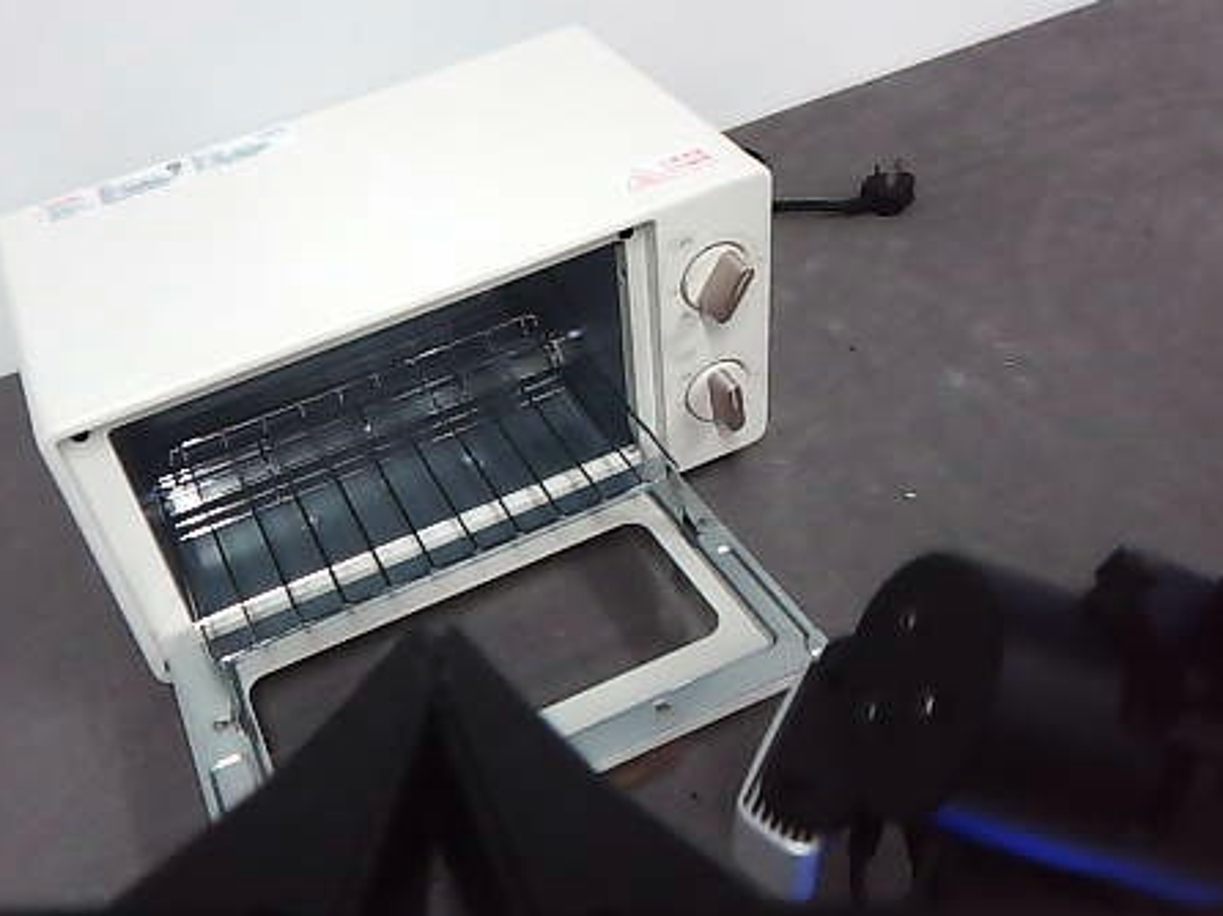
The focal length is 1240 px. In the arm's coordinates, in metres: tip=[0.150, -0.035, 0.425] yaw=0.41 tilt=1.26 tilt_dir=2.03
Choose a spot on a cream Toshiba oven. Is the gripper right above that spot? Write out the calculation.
Cream Toshiba oven: at (292, 333)
Going straight down, the gripper lands: below the image
Error right in the image ~ -0.097 m
Error up in the image ~ 0.381 m
Image right, in the arm's axes = (cos(yaw), sin(yaw)) = (cos(0.41), sin(0.41)) = (0.917, 0.399)
Image up, in the arm's axes = (-sin(yaw), cos(yaw)) = (-0.399, 0.917)
Move = error right * image right + error up * image up = -0.097 * (0.917, 0.399) + 0.381 * (-0.399, 0.917) = (-0.241, 0.311) m
New position = tip + move = (0.150, -0.035) + (-0.241, 0.311) = (-0.091, 0.276) m
Length of the move = sqrt((-0.241)**2 + 0.311**2) = 0.393 m
Lined up (within 0.02 m)? 0.393 >= 0.02, so no
